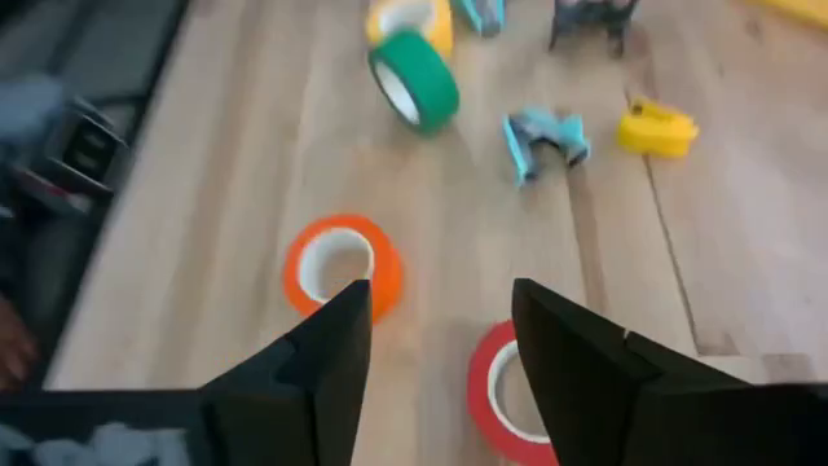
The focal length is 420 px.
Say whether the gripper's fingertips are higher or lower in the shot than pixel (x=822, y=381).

The gripper's fingertips are higher in the shot.

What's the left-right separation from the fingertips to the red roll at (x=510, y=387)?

The lateral move that lines the hand up with the red roll at (x=510, y=387) is 3.6 cm right.

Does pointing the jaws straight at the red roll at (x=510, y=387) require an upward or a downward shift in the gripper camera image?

For pointing at the red roll at (x=510, y=387), the required shift in the wrist image is down.

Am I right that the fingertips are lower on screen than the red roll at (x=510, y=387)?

No.

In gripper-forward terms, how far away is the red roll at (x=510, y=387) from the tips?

Only counting the approach direction, the red roll at (x=510, y=387) is forward of the fingertip plane by 6.5 cm.

